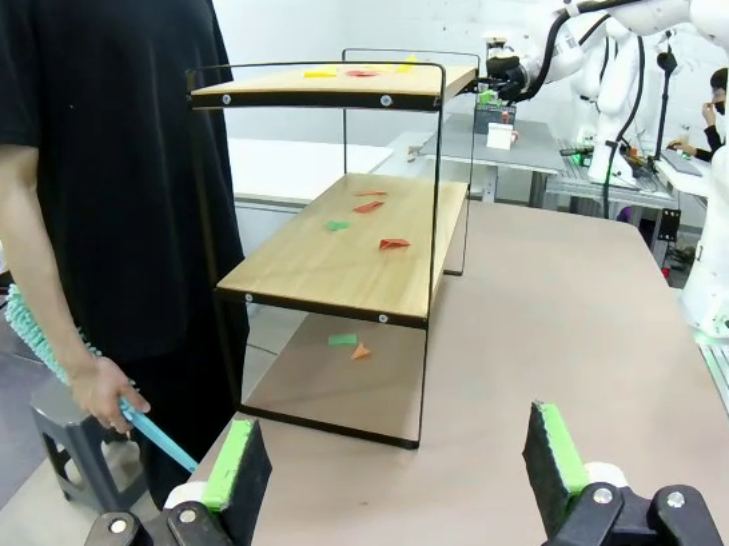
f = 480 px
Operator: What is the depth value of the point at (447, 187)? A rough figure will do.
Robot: 28 inches
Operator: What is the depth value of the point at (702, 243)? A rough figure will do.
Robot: 34 inches
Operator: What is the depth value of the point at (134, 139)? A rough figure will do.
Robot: 21 inches
